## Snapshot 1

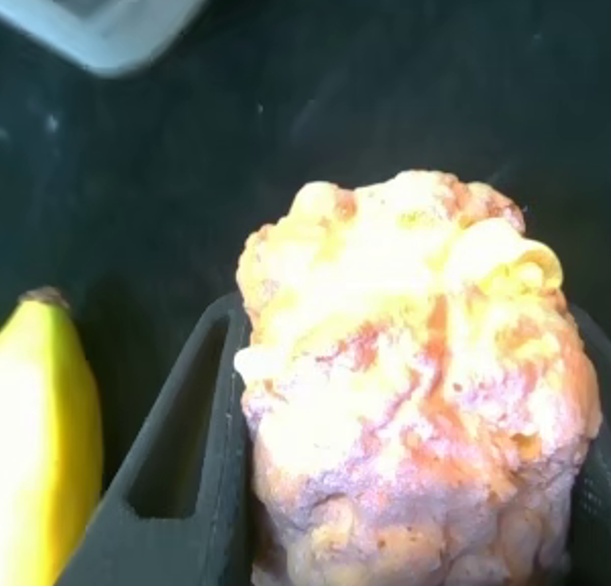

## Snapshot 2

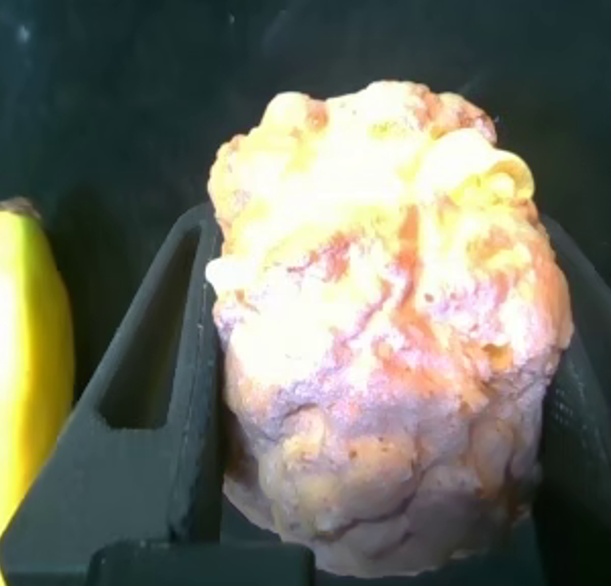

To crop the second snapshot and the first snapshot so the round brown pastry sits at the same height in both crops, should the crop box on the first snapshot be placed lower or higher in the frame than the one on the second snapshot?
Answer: lower
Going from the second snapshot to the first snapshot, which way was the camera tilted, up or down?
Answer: up
